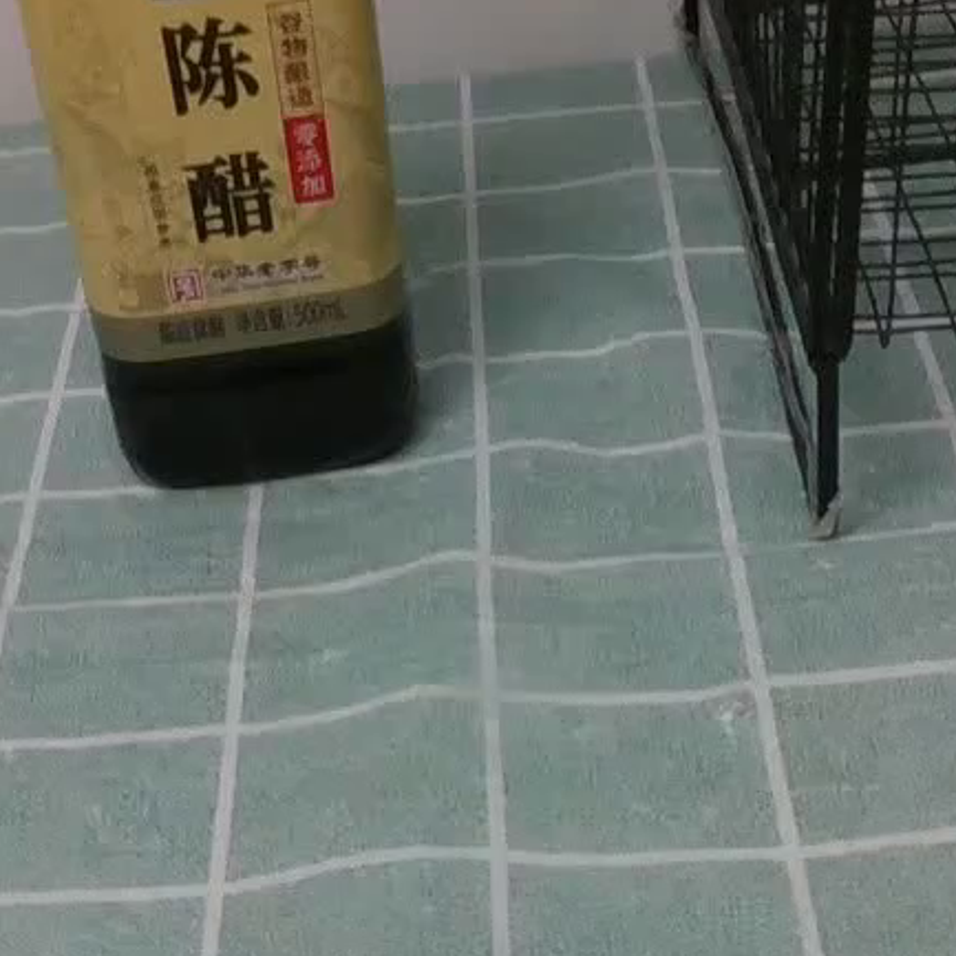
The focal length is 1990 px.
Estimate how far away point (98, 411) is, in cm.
43.6
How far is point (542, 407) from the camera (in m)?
0.420
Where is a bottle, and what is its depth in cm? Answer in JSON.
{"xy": [202, 38], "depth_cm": 34.1}
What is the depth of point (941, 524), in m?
0.373
